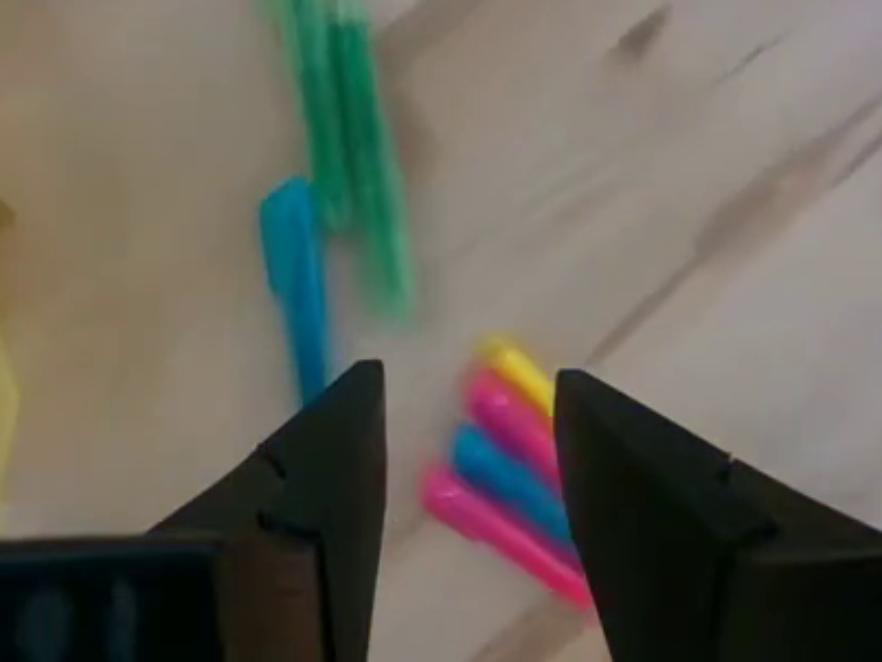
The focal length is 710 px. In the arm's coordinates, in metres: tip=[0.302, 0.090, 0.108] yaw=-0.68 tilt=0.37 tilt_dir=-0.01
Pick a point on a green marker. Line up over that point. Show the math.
Green marker: pixel (387, 248)
Where the gripper would land: (351, 302)
Offset right in the image ≈ 0.009 m
Offset up in the image ≈ 0.015 m
Image right, in the arm's axes = (cos(yaw), sin(yaw)) = (cos(-0.68), sin(-0.68)) = (0.778, -0.629)
Image up, in the arm's axes = (-sin(yaw), cos(yaw)) = (0.629, 0.778)
Move = offset right * image right + offset up * image up = 0.009 * (0.778, -0.629) + 0.015 * (0.629, 0.778) = (0.016, 0.006) m
Target = tip + move = (0.302, 0.090) + (0.016, 0.006) = (0.318, 0.096) m
Length of the move = sqrt(0.016^2 + 0.006^2) = 0.017 m
Lined up before moving (within 0.02 m)? 0.017 < 0.02, so yes
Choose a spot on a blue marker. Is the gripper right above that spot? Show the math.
Blue marker: pixel (288, 209)
Where the gripper would land: (351, 302)
Offset right in the image ≈ -0.018 m
Offset up in the image ≈ 0.027 m
Image right, in the arm's axes = (cos(yaw), sin(yaw)) = (cos(-0.68), sin(-0.68)) = (0.778, -0.629)
Image up, in the arm's axes = (-sin(yaw), cos(yaw)) = (0.629, 0.778)
Move = offset right * image right + offset up * image up = -0.018 * (0.778, -0.629) + 0.027 * (0.629, 0.778) = (0.003, 0.032) m
Target = tip + move = (0.302, 0.090) + (0.003, 0.032) = (0.305, 0.122) m
Length of the move = sqrt(0.003^2 + 0.032^2) = 0.032 m
Lined up (within 0.02 m)? 0.032 >= 0.02, so no
